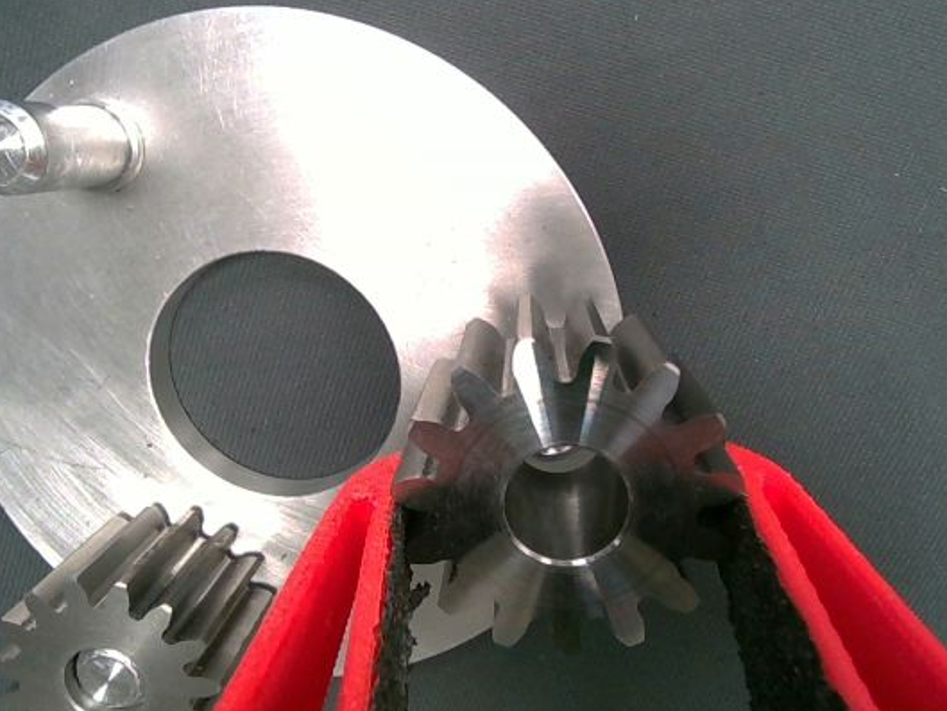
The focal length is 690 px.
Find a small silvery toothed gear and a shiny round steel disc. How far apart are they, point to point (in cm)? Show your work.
Small silvery toothed gear: pixel (568, 470), depth ~ 9.1 cm
Shiny round steel disc: pixel (308, 135), depth ~ 12.6 cm
Gap across the image ~ 6.8 cm
Depth gap = 12.6 - 9.1 = 3.5 cm
Distance = sqrt(gap across the image**2 + depth gap**2) = sqrt(6.8**2 + 3.5**2) = 7.6 cm
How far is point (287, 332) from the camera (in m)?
0.14
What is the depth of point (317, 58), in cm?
12.3
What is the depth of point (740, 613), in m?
0.08
